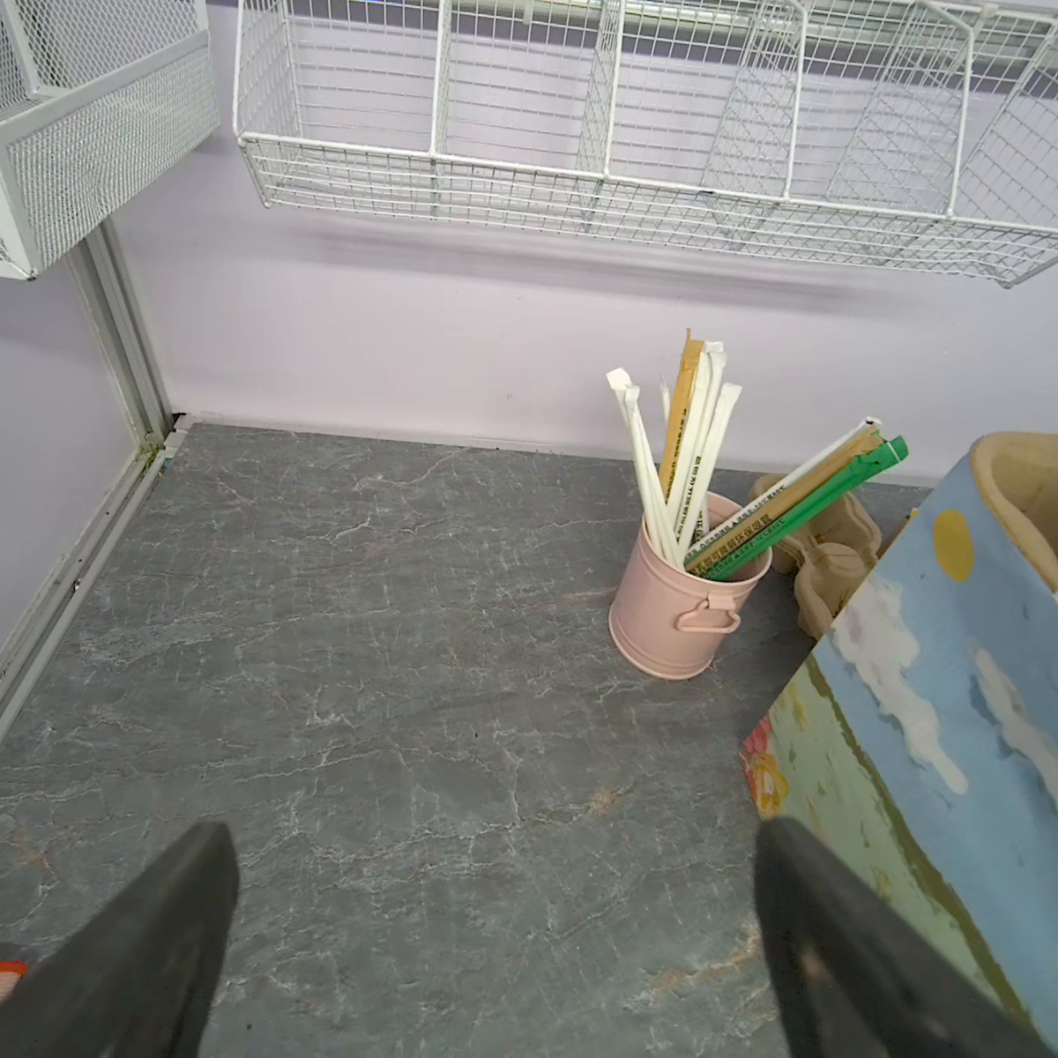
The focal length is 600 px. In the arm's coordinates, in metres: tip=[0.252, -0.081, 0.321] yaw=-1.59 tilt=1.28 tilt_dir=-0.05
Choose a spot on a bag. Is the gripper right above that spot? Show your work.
Bag: pixel (1000, 778)
Where the gripper would land: below the image
Offset right in the image ~ 0.230 m
Offset up in the image ~ 0.074 m
Image right, in the arm's axes = (cos(yaw), sin(yaw)) = (cos(-1.59), sin(-1.59)) = (-0.019, -1.000)
Image up, in the arm's axes = (-sin(yaw), cos(yaw)) = (1.000, -0.019)
Move = offset right * image right + offset up * image up = 0.230 * (-0.019, -1.000) + 0.074 * (1.000, -0.019) = (0.070, -0.231) m
New position = tip + move = (0.252, -0.081) + (0.070, -0.231) = (0.322, -0.312) m
Length of the move = sqrt(0.070**2 + (-0.231)**2) = 0.241 m
Lined up (within 0.02 m)? 0.241 >= 0.02, so no
